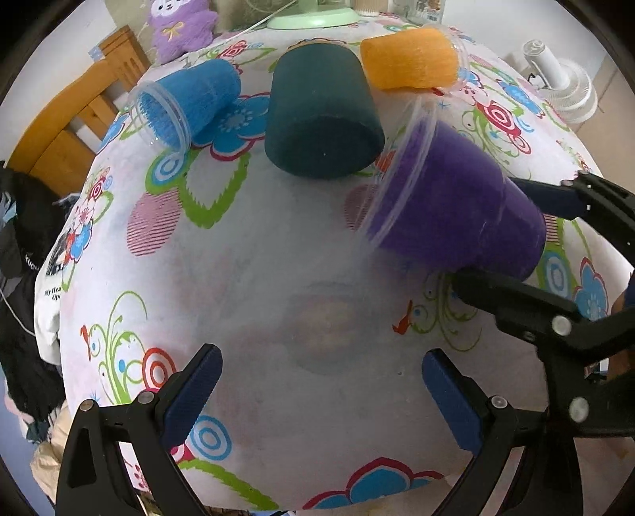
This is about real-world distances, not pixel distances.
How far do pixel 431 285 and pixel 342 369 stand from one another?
0.064m

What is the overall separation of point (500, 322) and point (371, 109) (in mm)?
120

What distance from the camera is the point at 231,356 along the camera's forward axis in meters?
0.119

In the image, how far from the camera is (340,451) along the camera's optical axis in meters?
0.101

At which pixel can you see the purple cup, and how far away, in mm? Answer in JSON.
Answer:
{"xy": [457, 199], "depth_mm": 69}

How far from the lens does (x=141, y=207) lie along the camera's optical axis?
15.3 cm

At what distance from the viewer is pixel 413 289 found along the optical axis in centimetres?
12.2

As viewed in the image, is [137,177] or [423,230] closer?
[423,230]

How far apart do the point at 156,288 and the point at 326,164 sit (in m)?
0.130

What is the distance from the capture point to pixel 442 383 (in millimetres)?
86

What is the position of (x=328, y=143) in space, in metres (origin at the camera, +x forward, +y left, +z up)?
(0.110, -0.005, 0.067)

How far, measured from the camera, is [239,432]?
0.349ft

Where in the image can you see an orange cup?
[413, 60]

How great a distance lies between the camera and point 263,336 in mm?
121

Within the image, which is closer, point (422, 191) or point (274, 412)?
point (422, 191)

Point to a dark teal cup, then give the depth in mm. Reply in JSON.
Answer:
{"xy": [322, 119], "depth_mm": 100}

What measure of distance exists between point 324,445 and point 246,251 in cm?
11.5

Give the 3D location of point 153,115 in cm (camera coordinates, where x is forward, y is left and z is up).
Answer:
(13.6, 14.0, 13.6)

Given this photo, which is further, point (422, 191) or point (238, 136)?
point (238, 136)

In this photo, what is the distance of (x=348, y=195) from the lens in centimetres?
14.0

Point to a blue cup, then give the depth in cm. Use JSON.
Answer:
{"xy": [191, 105], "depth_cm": 12.6}
